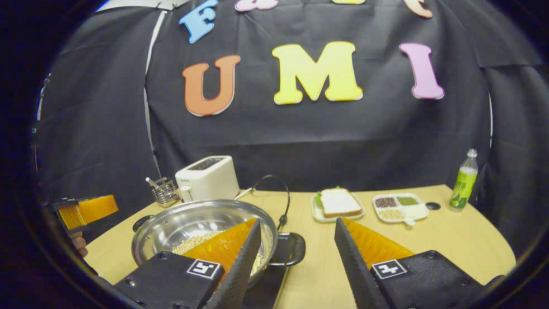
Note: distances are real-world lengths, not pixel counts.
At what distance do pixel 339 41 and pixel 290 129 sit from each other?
1.619 feet

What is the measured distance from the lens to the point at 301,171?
28.62 inches

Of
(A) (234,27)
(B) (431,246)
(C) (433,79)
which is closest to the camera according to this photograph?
(B) (431,246)

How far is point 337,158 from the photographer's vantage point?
0.68 m

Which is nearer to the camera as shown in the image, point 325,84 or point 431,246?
point 431,246

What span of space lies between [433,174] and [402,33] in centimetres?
76.0

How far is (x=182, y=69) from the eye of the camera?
703 mm

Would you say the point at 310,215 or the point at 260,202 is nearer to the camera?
the point at 310,215

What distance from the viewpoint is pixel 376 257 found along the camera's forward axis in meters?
0.07

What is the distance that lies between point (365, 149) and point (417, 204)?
0.33 metres

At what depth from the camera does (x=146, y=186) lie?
2.519 ft

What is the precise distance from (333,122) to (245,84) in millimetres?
410

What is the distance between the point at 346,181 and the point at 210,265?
2.301 feet

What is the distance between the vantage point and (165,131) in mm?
767

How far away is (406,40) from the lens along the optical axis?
47.0cm

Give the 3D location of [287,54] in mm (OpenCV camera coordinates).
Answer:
(41, -480, 653)

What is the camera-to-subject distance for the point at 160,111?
73.3 centimetres

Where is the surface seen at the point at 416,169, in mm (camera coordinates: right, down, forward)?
(601, 75, 592)

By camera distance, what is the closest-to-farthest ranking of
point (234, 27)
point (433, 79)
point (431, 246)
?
point (431, 246)
point (433, 79)
point (234, 27)

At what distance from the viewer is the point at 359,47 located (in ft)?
1.86

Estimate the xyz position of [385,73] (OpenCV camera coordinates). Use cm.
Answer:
(43.7, -37.9, 55.4)

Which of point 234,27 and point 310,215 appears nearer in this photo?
point 310,215

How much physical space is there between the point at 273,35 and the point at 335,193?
0.78 m
